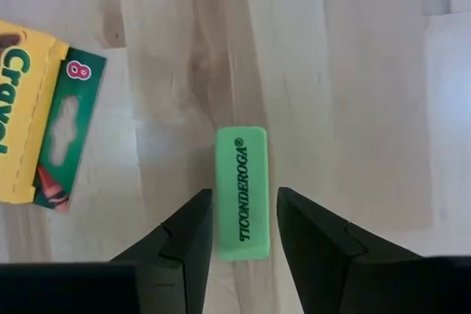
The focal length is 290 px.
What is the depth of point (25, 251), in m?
0.126
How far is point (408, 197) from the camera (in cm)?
13.0
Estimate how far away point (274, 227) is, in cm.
12.9
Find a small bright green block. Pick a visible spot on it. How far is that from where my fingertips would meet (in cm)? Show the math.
Where the fingertips would meet: pixel (250, 203), depth: about 10.9 cm
Small bright green block: pixel (242, 192), depth: about 11.2 cm
Forward = object depth - fingertip depth = 11.2 - 10.9 = 0.3 cm
Right of the fingertips: about -0.3 cm
Down from the fingertips: about -0.4 cm
Distance = sqrt(forward^2 + right^2 + down^2) = sqrt(0.3^2 + (-0.3)^2 + (-0.4)^2) = 0.6 cm
